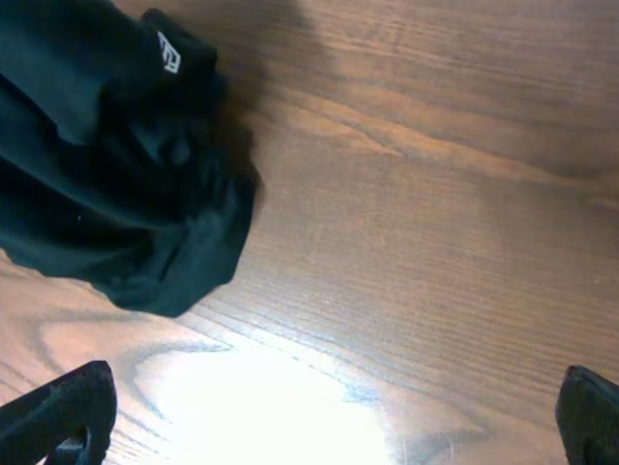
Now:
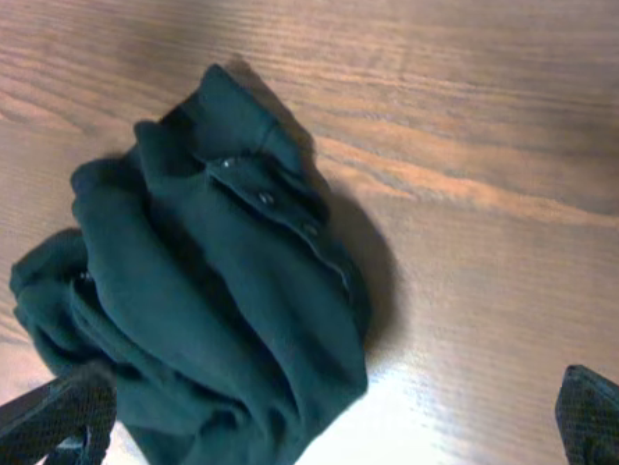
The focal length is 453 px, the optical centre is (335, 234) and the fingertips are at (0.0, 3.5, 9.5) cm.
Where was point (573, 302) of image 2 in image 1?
[535, 250]
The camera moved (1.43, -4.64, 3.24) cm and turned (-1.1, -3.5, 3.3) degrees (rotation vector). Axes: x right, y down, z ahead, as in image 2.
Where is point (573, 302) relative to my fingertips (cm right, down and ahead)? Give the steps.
In image 1: (535, 250)
Lens distortion: small
Corrected for the turn = (535, 250) rotated by (1.1, 3.5, -3.3) degrees = (569, 229)
Disparity in y = 229 - 302 = -73 px
Pixels from centre = 229 - 234 = -5 px
Depth = (focal length * move down - pixels from centre * move ahead) / disparity = (453 * (-4.64) - (-5) * 3.24) / (-73) = (-2101.92 - (-16.2)) / (-73) = -2085.72 / (-73) = 28.6 cm
Right of the camera = (x - centre x) * depth / focal length = (573 - 335) * 28.6 / 453 = 15.0 cm
Down from the camera = (y - centre y) * depth / focal length = (302 - 234) * 28.6 / 453 = 4.3 cm
From the fingertips = (right, down, depth) - fingertips = (15.0, 4.3, 28.6) - (0.0, 3.5, 9.5) = (15.0, 0.8, 19.1) cm
Would the fingertips close on that exact spot? no
